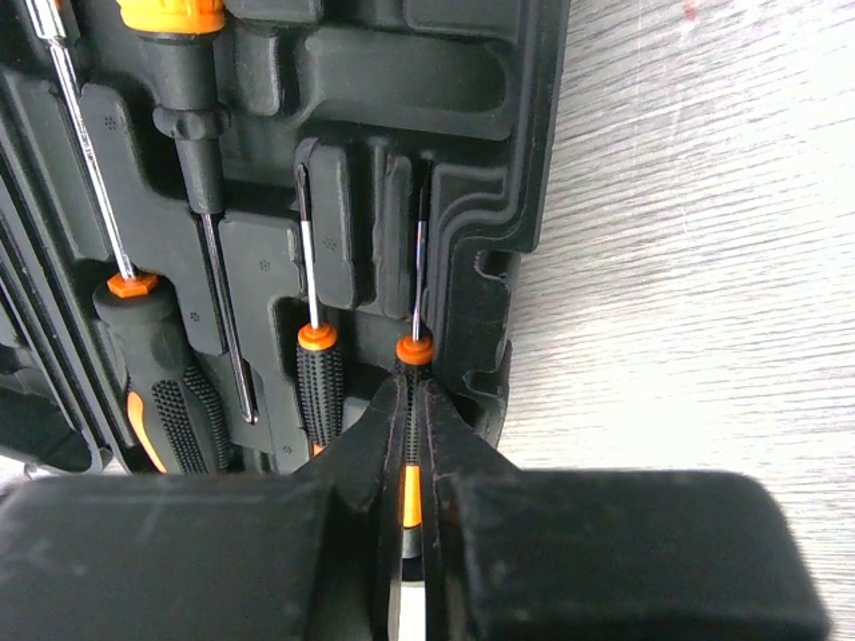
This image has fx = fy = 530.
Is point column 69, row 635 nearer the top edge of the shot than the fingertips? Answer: No.
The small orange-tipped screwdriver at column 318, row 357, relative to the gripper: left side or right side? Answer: Left.
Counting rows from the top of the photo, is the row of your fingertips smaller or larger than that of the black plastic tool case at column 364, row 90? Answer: Larger.
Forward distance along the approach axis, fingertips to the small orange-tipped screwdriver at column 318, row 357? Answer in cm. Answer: 0.5cm.
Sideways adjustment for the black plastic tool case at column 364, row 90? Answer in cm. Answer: Left: 1.0cm.
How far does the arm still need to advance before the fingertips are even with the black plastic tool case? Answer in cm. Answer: 2.5cm.
